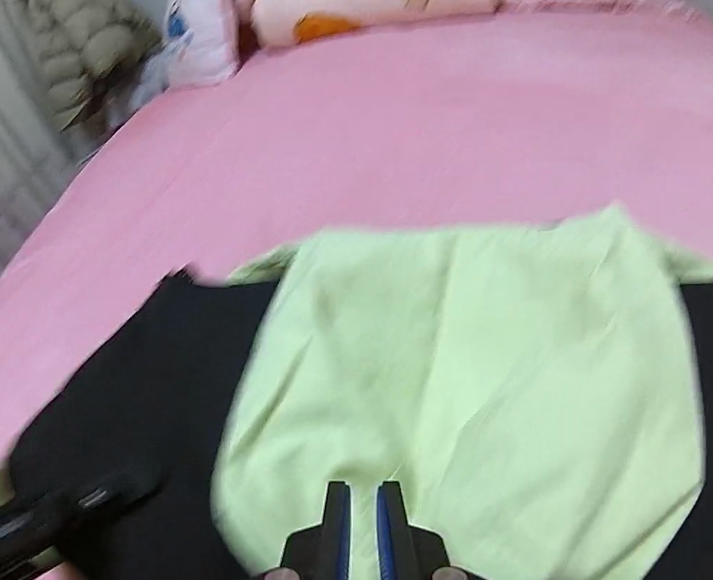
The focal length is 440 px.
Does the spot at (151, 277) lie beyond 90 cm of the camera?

no

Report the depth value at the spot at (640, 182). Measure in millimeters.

344

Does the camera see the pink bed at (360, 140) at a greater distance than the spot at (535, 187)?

yes

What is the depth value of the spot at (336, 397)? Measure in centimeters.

21.5

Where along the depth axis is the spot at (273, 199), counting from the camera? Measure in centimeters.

47.2

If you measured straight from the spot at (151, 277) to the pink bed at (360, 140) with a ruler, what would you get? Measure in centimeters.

29.4

